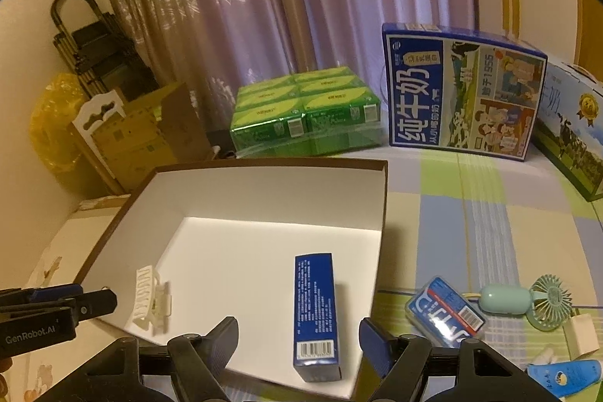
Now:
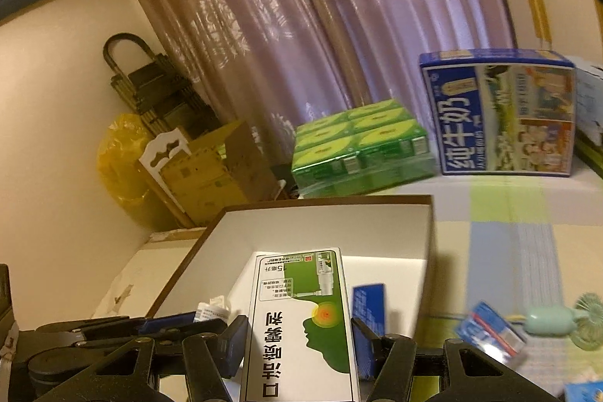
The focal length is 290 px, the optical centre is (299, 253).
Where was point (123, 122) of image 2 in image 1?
[60, 82]
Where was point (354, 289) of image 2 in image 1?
[298, 258]
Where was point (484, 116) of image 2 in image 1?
[444, 91]
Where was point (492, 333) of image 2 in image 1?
[449, 310]
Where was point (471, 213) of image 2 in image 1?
[421, 186]
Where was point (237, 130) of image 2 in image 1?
[175, 92]
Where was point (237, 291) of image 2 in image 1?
[166, 261]
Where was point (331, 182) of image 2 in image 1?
[271, 145]
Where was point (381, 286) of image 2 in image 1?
[329, 256]
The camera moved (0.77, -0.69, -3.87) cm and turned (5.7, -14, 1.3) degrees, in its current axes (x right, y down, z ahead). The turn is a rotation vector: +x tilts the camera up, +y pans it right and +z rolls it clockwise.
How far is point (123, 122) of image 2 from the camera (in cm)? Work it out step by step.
Match in image 1: (60, 82)
Lens distortion: too large to triangulate
Estimated depth ≈ 120.8 cm
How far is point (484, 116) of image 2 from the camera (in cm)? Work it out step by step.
Match in image 1: (444, 91)
Lens distortion: too large to triangulate
Estimated depth ≈ 37.3 cm
